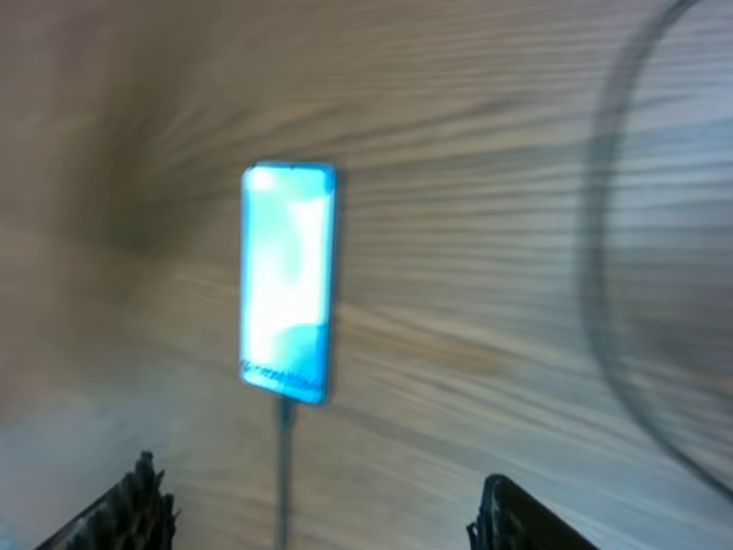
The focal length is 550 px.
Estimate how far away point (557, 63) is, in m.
0.261
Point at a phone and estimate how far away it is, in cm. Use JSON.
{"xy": [288, 190], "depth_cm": 35.8}
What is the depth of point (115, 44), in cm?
45.9
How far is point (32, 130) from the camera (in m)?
0.558
